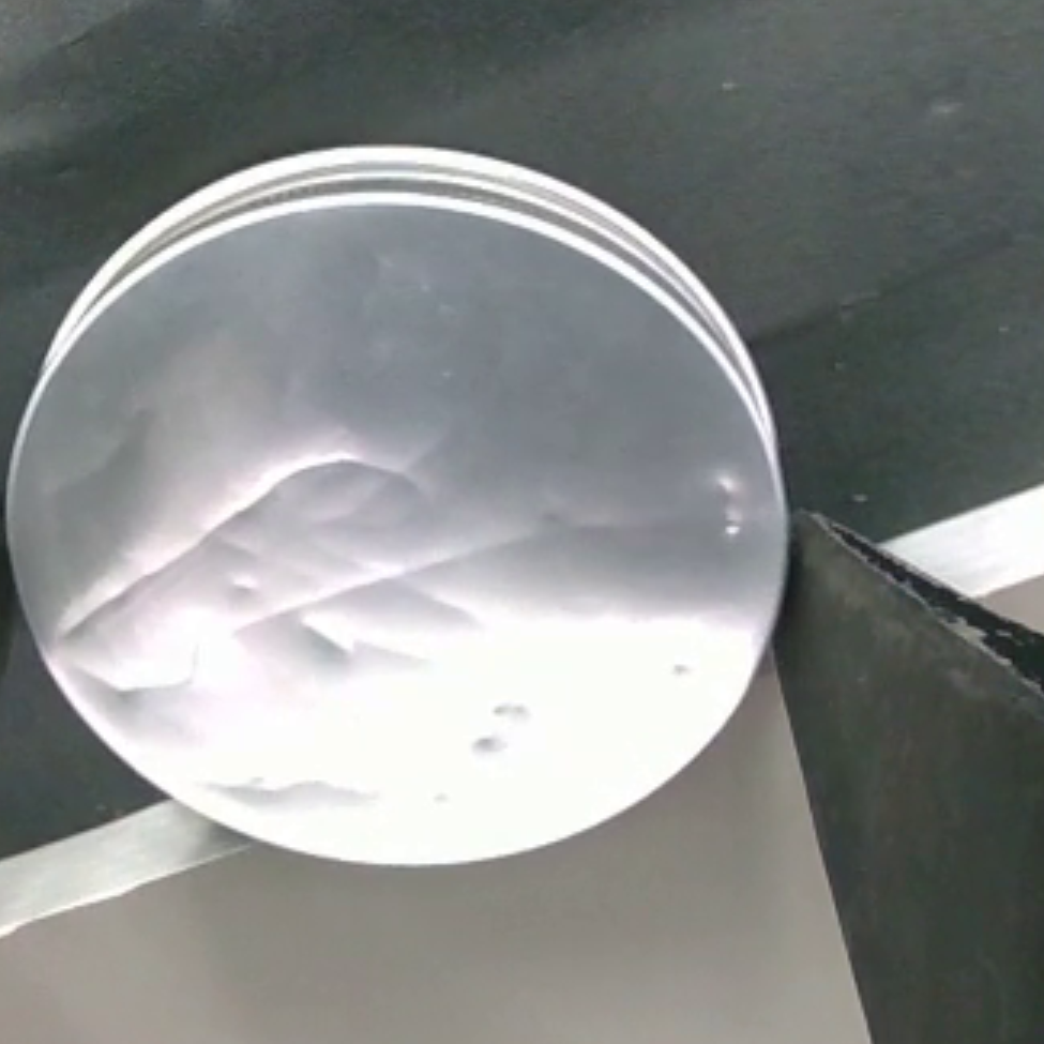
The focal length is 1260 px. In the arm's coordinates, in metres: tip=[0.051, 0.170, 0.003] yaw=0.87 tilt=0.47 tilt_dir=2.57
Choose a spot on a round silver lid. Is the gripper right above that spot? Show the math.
Round silver lid: at (399, 512)
Where the gripper would land: (385, 547)
Gap right in the picture ≈ 0.003 m
Gap up in the picture ≈ 0.014 m
Picture right, in the arm's axes = (cos(yaw), sin(yaw)) = (cos(0.87), sin(0.87)) = (0.645, 0.764)
Picture up, in the arm's axes = (-sin(yaw), cos(yaw)) = (-0.764, 0.645)
Move = gap right · picture right + gap up · picture up = 0.003 · (0.645, 0.764) + 0.014 · (-0.764, 0.645) = (-0.009, 0.011) m
Goal = tip + move = (0.051, 0.170) + (-0.009, 0.011) = (0.042, 0.181) m
Distance to move = √((-0.009)² + 0.011²) = 0.014 m
Lined up (within 0.02 m)? 0.014 < 0.02, so yes
